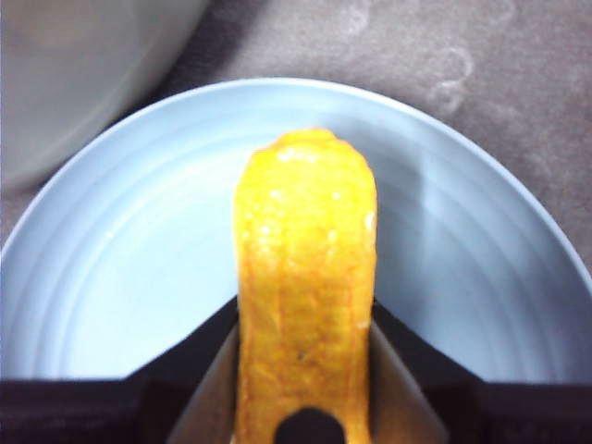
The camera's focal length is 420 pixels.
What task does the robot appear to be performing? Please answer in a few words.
Picking up or placing corn

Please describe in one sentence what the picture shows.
A gripper holds a yellow ear of corn above a pale blue plate on a grey-brown patterned surface, with part of a light-coloured rounded object at the upper left.

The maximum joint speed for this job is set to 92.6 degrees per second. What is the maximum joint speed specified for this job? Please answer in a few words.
92.6 degrees per second

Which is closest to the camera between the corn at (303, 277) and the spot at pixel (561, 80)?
The corn at (303, 277).

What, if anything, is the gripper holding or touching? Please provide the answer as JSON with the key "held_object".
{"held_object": "yellow corn"}

